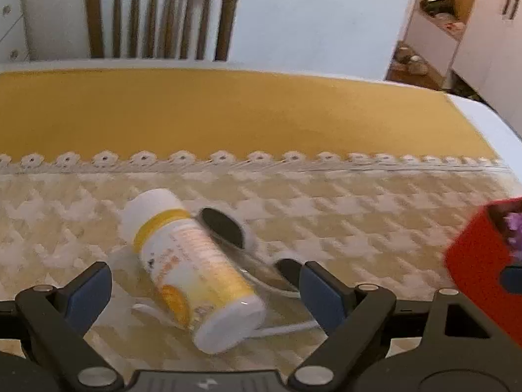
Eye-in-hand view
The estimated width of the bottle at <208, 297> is 4.2 centimeters.
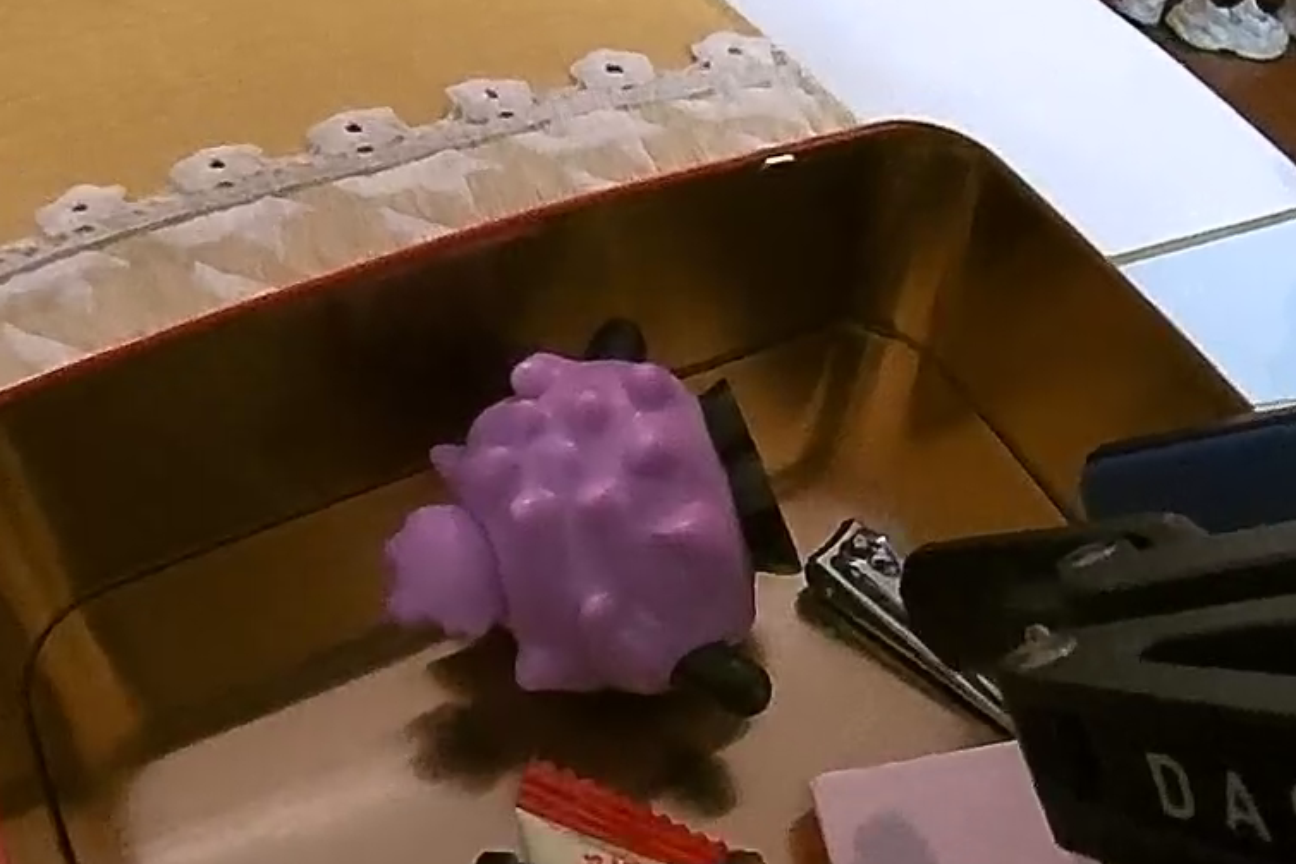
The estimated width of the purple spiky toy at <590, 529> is 4.6 centimeters.
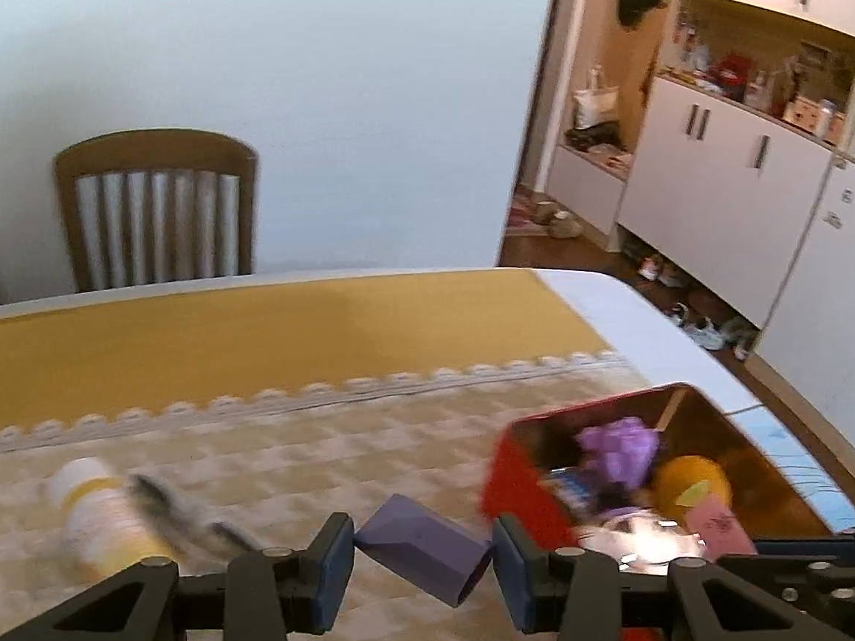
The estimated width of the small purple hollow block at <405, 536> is 1.9 centimeters.
